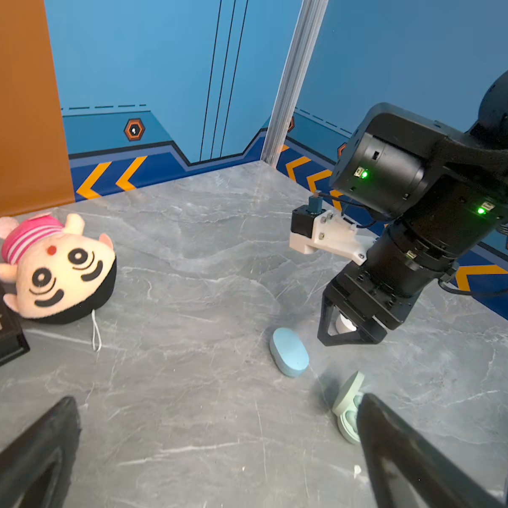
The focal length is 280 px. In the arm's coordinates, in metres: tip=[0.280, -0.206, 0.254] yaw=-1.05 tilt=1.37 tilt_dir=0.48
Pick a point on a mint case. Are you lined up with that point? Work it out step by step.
Mint case: pixel (346, 407)
Where the gripper would land, going straight down: below the picture
Gap right in the picture ≈ 0.193 m
Gap up in the picture ≈ 0.109 m
Picture right, in the arm's axes = (cos(yaw), sin(yaw)) = (cos(-1.05), sin(-1.05)) = (0.498, -0.867)
Picture up, in the arm's axes = (-sin(yaw), cos(yaw)) = (0.867, 0.498)
Move = gap right · picture right + gap up · picture up = 0.193 · (0.498, -0.867) + 0.109 · (0.867, 0.498) = (0.191, -0.113) m
Goal = tip + move = (0.280, -0.206) + (0.191, -0.113) = (0.471, -0.319) m
Distance to move = √(0.191² + (-0.113)²) = 0.222 m
Lined up (within 0.02 m)? 0.222 ≥ 0.02, so no
